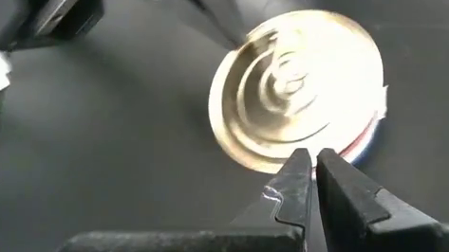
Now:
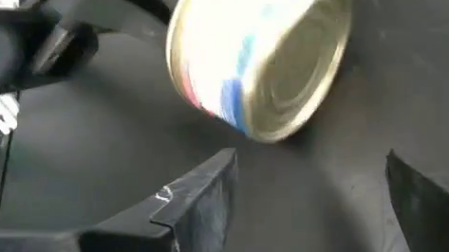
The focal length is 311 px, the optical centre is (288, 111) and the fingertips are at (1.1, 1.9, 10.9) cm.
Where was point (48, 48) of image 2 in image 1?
[54, 6]
